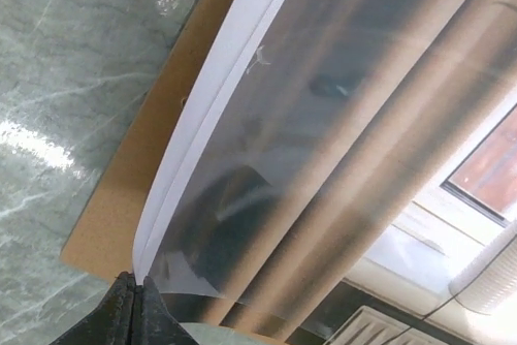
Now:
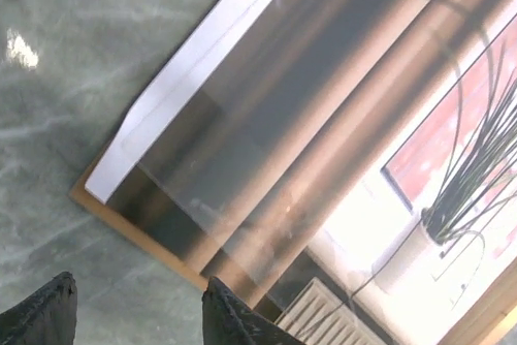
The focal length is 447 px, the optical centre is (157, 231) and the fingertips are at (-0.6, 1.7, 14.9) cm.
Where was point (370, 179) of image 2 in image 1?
[427, 196]
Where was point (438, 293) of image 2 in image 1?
out of view
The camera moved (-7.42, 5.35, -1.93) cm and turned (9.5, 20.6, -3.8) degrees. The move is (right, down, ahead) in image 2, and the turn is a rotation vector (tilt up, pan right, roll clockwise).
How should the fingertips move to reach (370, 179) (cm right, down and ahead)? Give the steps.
Match in image 1: (427, 196)
Lens distortion: small
With the camera's turn undone = (427, 196) rotated by (-9.5, -20.6, 3.8) degrees = (240, 282)
Disparity in x = 240 - 370 = -130 px
Pixels from centre = 240 - 157 = 83 px
Depth = (focal length * move right - pixels from centre * move ahead) / disparity = (447 * (-7.42) - 83 * (-1.93)) / (-130) = (-3316.74 - (-160.19)) / (-130) = -3156.55 / (-130) = 24.3 cm
Right of the camera = (x - centre x) * depth / focal length = (370 - 157) * 24.3 / 447 = 11.6 cm
Down from the camera = (y - centre y) * depth / focal length = (179 - 231) * 24.3 / 447 = -2.8 cm
Offset = (right, down, depth) - fingertips = (11.6, -2.8, 24.3) - (-0.6, 1.7, 14.9) = (12.2, -4.5, 9.4) cm
Would closing now pinch that exact spot? no
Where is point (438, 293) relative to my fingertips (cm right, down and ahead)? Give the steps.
Match in image 1: out of view, so can't triangulate
Estimated depth: about 30.7 cm
Right of the camera: about 19.5 cm
Down from the camera: about 4.4 cm
Offset = (right, down, depth) - fingertips = (19.5, 4.4, 30.7) - (-0.6, 1.7, 14.9) = (20.1, 2.7, 15.8) cm
Would closing now pinch that exact spot? no
